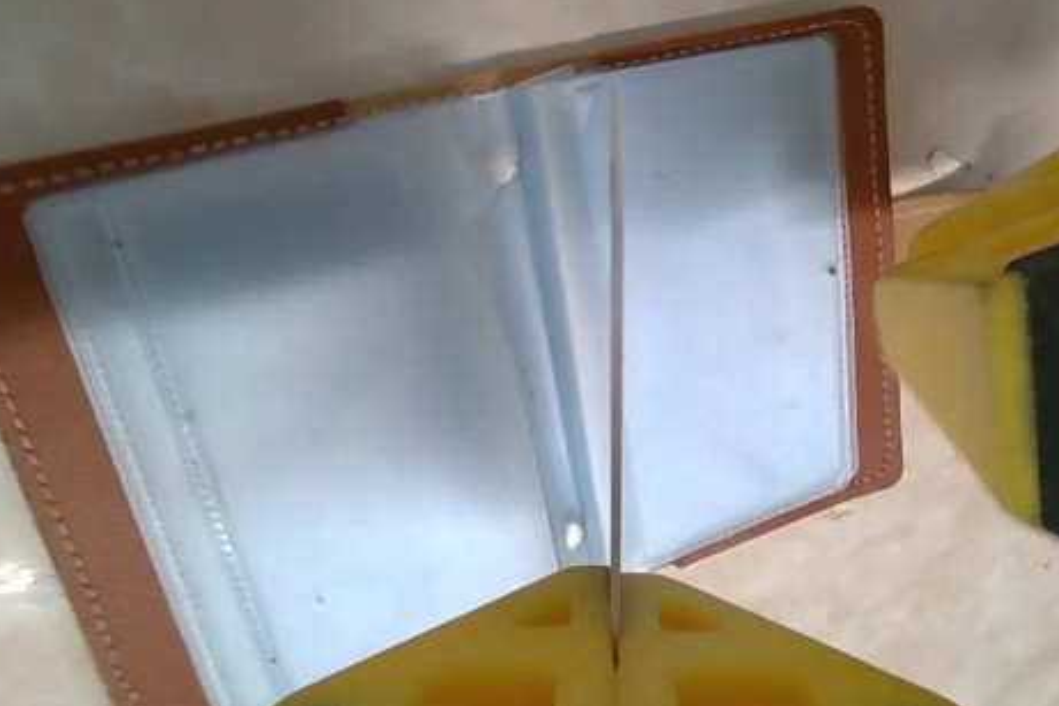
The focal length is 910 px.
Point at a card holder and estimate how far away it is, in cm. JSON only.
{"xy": [320, 339], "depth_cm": 15.0}
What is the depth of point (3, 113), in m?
0.124
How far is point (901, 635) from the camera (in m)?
0.229
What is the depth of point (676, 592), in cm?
8.4
